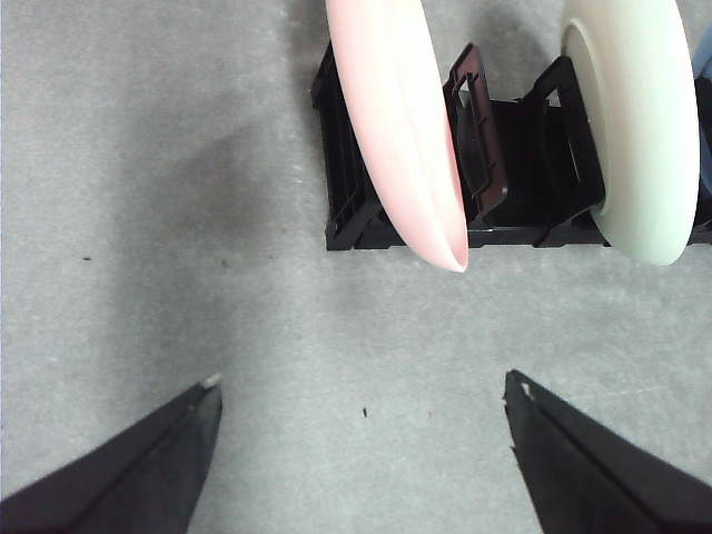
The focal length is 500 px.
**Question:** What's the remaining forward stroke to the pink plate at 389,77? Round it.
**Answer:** About 0.10 metres

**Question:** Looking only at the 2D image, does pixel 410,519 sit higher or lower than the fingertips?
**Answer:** Lower

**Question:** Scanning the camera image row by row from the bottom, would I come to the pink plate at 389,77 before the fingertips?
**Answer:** No

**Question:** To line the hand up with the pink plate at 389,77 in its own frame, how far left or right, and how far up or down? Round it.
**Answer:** Right 0.01 metres; up 0.07 metres

